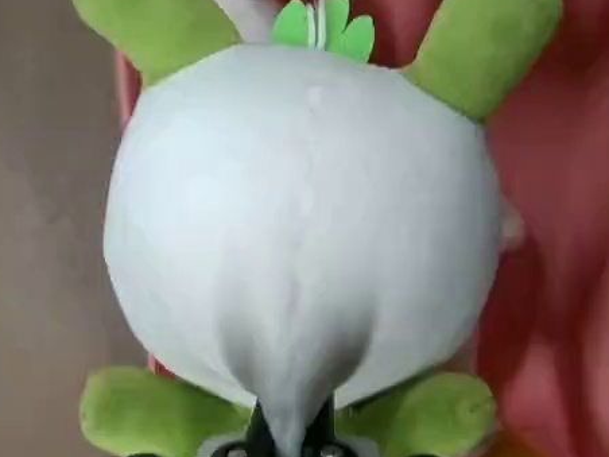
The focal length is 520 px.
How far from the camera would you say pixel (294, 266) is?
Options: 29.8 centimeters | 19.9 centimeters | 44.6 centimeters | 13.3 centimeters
13.3 centimeters
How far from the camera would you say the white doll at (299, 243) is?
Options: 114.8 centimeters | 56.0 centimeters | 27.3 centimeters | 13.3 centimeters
13.3 centimeters
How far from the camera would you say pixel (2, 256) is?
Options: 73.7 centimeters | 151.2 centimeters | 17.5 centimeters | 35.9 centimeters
35.9 centimeters
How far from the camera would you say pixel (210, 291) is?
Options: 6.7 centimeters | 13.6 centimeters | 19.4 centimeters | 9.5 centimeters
13.6 centimeters
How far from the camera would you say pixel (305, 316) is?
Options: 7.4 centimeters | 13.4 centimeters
13.4 centimeters
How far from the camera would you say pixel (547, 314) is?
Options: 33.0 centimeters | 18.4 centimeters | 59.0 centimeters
33.0 centimeters
